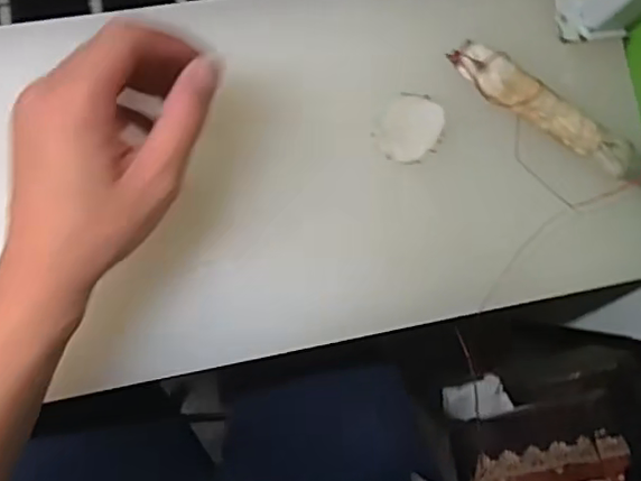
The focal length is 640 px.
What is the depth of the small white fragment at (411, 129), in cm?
43.6
